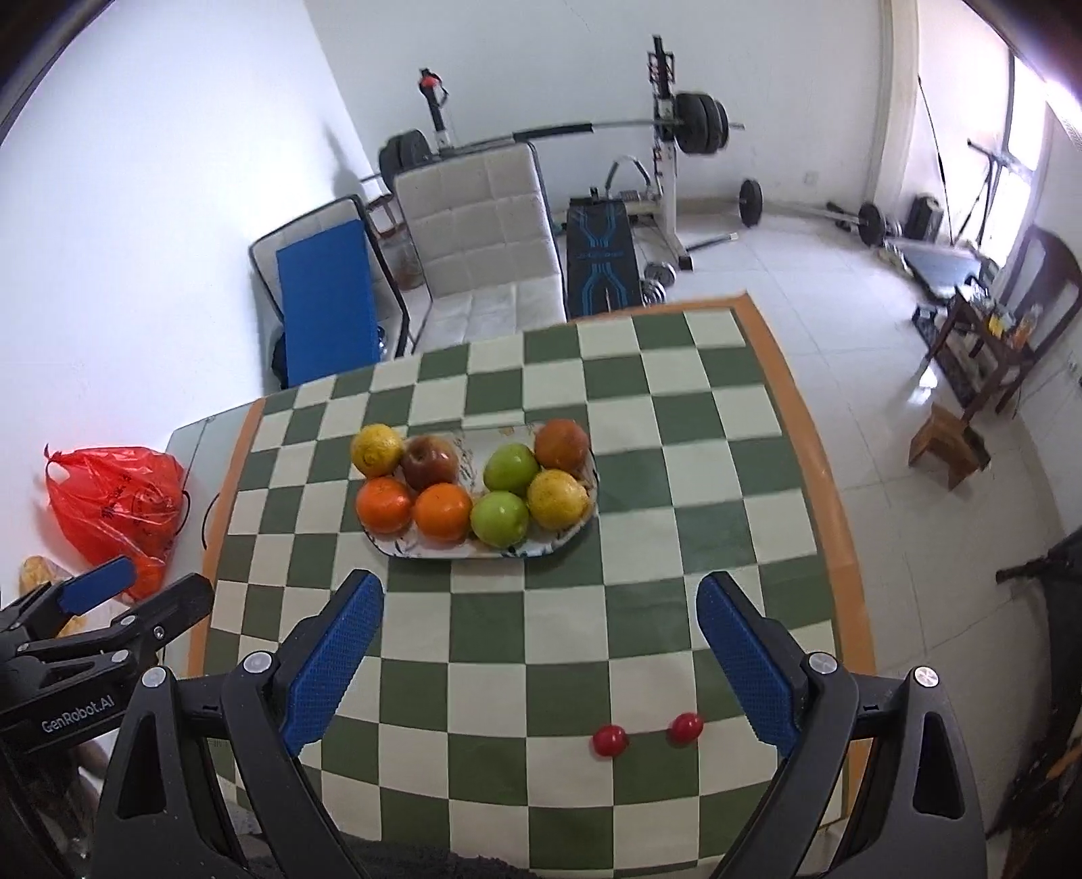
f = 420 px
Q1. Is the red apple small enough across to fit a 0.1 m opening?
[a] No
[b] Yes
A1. b

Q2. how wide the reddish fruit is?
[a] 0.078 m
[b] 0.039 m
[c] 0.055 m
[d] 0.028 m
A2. c

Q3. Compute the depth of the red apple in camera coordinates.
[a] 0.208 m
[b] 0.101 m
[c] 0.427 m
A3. c

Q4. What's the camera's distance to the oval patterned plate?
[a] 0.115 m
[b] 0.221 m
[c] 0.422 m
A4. c

